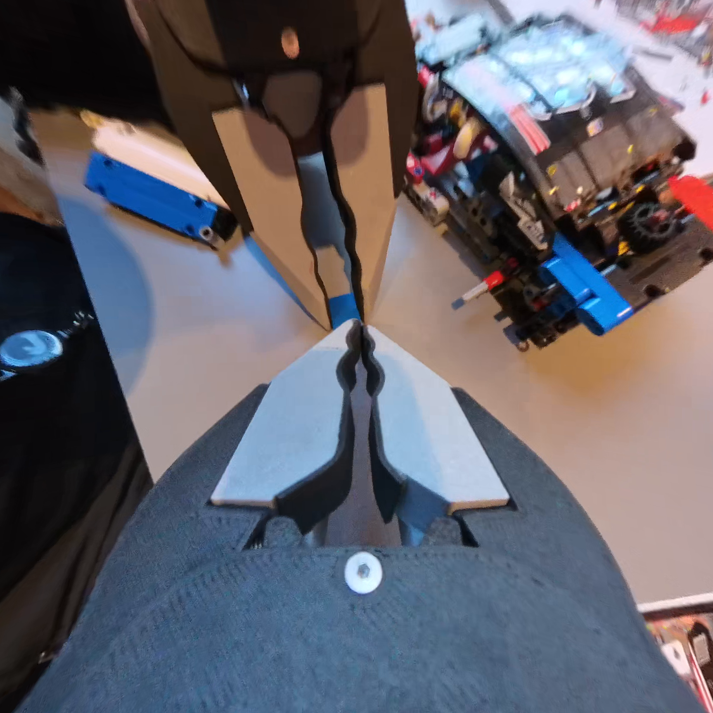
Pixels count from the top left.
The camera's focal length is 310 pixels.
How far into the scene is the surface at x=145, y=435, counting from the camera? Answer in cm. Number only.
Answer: 17.2
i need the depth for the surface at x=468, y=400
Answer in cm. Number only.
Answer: 9.0
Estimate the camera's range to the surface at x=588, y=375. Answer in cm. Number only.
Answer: 16.8
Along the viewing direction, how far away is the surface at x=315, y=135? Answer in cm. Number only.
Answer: 15.8
